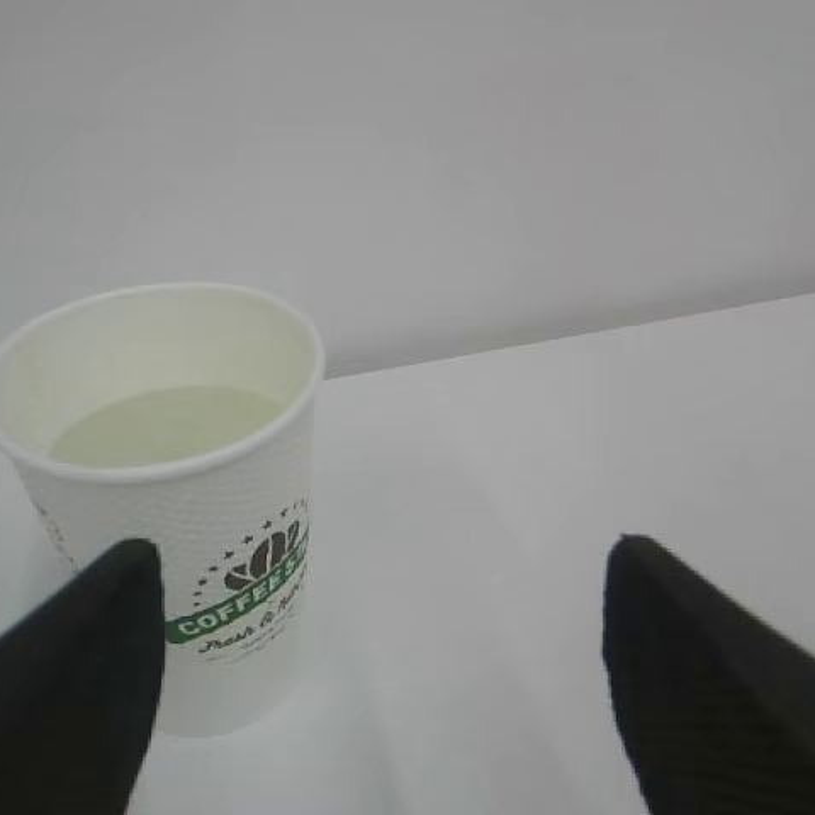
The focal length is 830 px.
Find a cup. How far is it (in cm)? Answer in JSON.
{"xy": [174, 511], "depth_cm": 18.9}
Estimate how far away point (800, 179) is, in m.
0.447
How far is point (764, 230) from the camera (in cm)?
46.1
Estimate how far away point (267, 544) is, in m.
0.217
